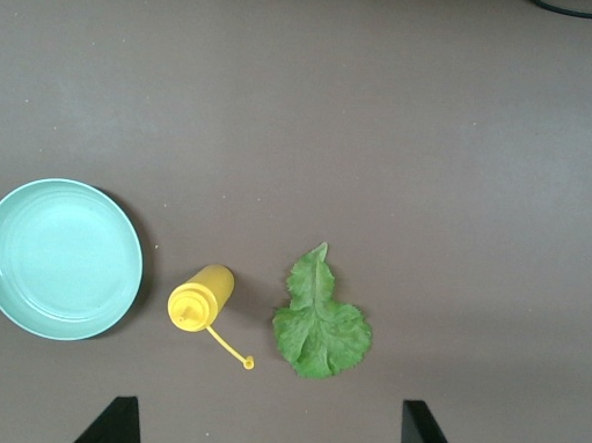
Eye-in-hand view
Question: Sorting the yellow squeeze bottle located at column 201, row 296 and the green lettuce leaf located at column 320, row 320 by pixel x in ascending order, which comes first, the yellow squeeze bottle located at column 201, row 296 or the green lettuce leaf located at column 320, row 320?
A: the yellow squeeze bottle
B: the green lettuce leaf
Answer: A

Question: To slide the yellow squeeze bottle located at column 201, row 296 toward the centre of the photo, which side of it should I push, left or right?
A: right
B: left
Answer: B

